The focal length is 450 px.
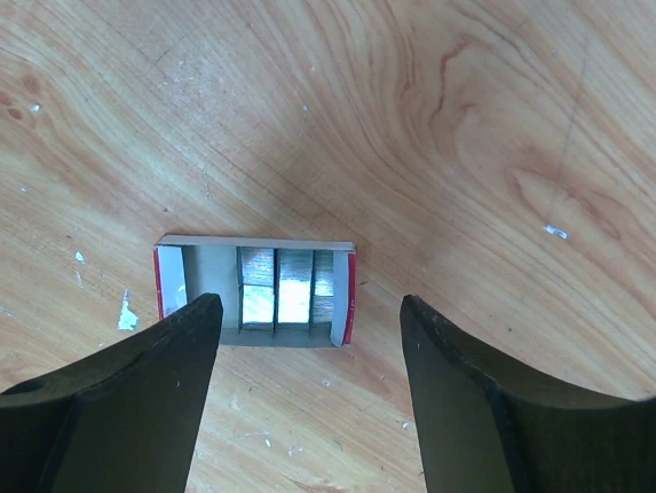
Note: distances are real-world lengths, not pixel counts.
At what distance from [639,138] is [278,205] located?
121mm

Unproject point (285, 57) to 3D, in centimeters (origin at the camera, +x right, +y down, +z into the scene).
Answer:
(-1.3, -5.7, 13.6)

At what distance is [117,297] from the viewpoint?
0.165 meters

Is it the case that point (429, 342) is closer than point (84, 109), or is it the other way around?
point (429, 342)

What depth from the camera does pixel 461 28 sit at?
132 millimetres

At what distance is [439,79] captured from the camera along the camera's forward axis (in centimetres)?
13.8

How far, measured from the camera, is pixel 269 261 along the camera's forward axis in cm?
15.7

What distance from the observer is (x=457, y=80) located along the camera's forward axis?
13.8cm

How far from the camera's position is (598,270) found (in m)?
0.161

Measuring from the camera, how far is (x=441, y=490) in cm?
9.8

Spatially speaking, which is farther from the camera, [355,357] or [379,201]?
[355,357]

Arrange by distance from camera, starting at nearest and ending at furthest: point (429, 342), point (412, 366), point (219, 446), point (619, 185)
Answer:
1. point (429, 342)
2. point (412, 366)
3. point (619, 185)
4. point (219, 446)

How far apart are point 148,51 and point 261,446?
15.8cm

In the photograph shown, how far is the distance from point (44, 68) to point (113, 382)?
0.363 feet

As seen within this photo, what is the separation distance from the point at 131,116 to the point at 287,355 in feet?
0.335

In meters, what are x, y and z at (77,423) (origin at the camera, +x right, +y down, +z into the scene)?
(-0.037, 0.026, 0.065)

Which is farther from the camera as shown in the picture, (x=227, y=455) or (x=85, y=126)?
(x=227, y=455)

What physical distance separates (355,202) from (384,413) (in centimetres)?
9.1

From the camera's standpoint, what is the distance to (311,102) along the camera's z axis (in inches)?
5.52

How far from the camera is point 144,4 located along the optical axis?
0.427 feet

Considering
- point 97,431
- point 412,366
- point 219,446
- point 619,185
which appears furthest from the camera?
point 219,446

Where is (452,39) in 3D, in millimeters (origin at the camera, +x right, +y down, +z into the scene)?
(38, -62, 134)

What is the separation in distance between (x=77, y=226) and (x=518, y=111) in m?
0.153
